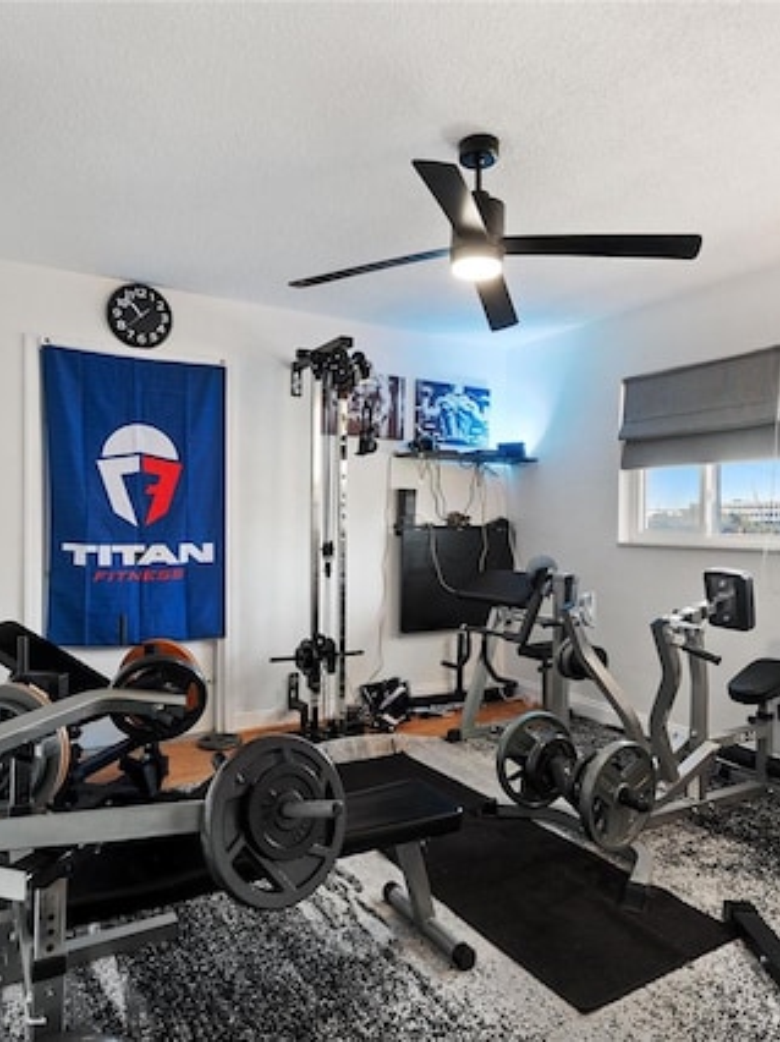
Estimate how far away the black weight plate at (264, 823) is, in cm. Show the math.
Edges: (273, 733), (273, 911)
True span ≈ 34.9 cm
Apparent span = 911 - 733 = 178 px
Focal length ≈ 680 px
Depth = focal length × true span / apparent span = 680 × 34.9 / 178 = 133.3 cm
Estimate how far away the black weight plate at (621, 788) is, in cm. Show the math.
Edges: (617, 740), (617, 850)
True span ≈ 38.4 cm
Apparent span = 850 - 740 = 110 px
Depth = focal length × true span / apparent span = 680 × 38.4 / 110 = 237.4 cm
